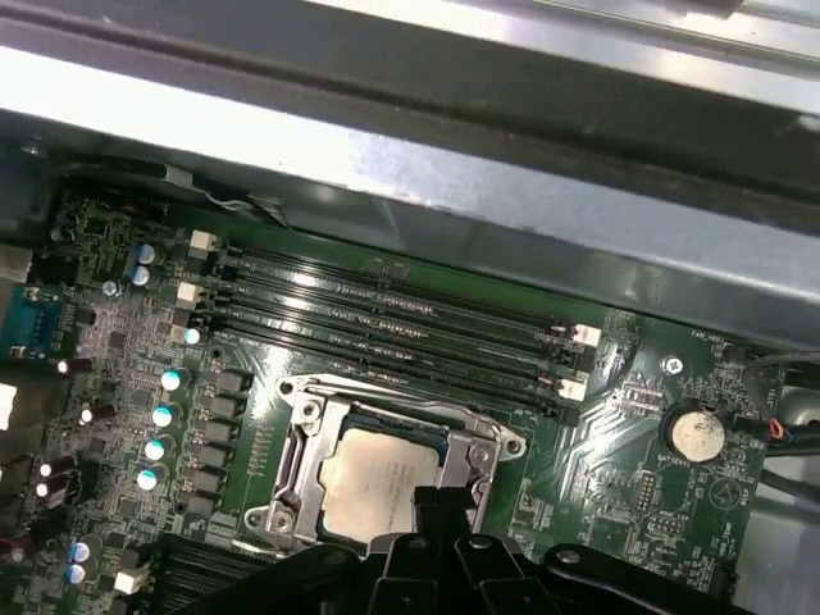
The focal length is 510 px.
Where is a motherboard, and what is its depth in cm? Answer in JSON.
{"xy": [265, 378], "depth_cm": 20.9}
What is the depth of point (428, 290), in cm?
20.4
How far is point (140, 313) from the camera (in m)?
0.21
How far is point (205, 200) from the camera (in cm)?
19.6
